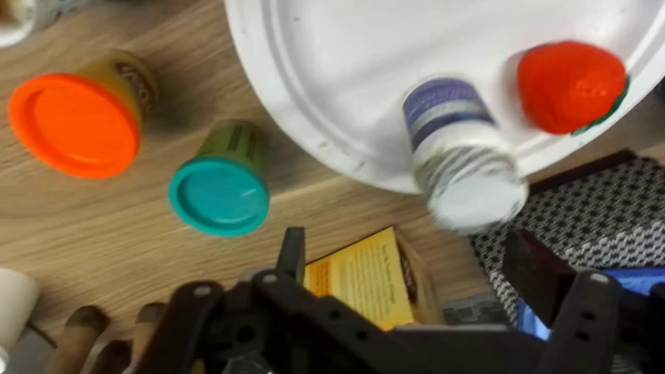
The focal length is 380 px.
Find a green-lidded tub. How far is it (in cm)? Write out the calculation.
Pixel: (220, 191)
Edges: (214, 127), (222, 236)
Apparent span = sqrt((222 - 214)^2 + (236 - 127)^2) = 109 px
Physical span ≈ 6.1 cm
Distance from the camera = focal length * physical span / apparent span = 380 * 6.1 / 109 = 21.3 cm
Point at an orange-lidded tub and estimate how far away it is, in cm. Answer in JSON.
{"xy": [78, 125], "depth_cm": 17.2}
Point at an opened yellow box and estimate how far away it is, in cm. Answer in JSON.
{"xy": [363, 280], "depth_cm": 26.3}
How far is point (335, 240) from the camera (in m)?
0.295
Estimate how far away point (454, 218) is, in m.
0.162
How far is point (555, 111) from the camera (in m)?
0.185
